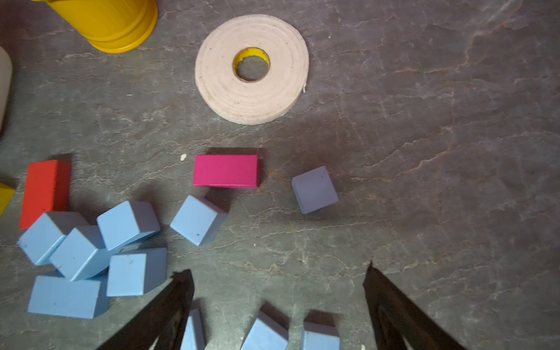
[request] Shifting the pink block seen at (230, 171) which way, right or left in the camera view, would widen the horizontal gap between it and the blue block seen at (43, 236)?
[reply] right
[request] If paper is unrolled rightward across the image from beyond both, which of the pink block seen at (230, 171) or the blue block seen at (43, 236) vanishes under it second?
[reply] the pink block
